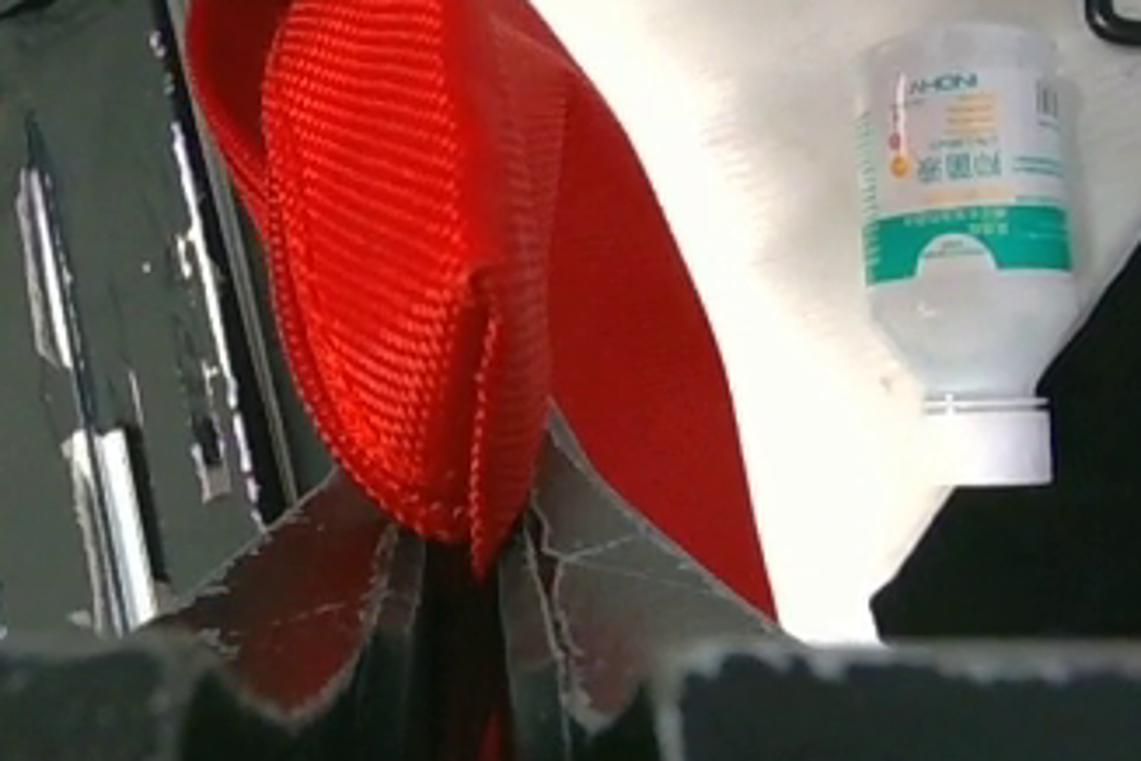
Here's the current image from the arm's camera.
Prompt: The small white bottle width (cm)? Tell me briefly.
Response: In reality, the small white bottle is 4.3 centimetres wide.

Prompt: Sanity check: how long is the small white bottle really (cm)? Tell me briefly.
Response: Taking its longest dimension, the small white bottle measures about 9.9 centimetres.

